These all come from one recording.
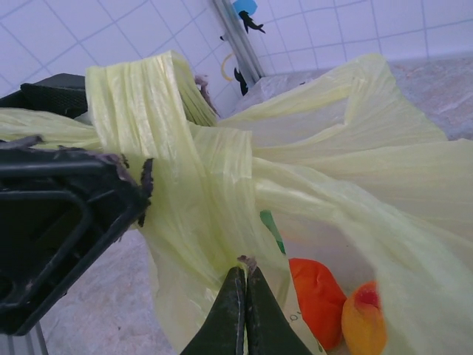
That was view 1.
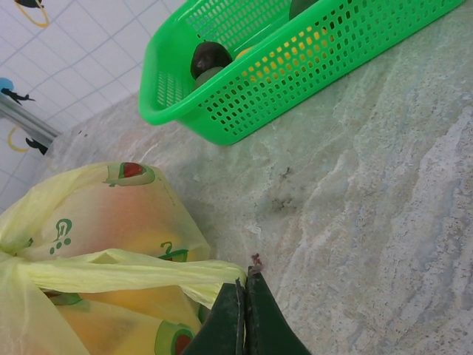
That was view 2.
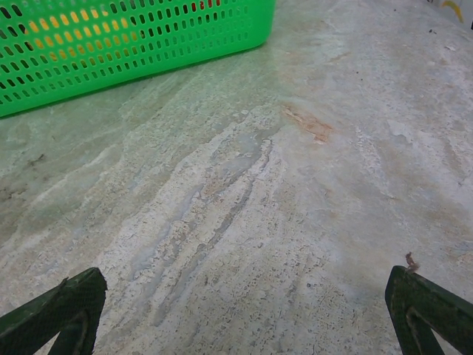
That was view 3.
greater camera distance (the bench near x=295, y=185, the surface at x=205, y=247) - the bench near x=295, y=185
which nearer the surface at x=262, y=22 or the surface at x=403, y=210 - the surface at x=403, y=210
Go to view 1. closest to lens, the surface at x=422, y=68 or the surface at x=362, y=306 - the surface at x=362, y=306
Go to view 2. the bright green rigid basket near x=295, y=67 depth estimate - 27 cm
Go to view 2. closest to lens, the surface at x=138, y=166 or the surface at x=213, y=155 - the surface at x=138, y=166
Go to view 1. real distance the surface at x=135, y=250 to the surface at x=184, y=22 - 51 cm
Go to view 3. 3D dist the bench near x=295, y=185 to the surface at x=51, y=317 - 13 cm
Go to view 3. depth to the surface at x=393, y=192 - 16 cm
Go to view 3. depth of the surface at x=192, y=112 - 24 cm
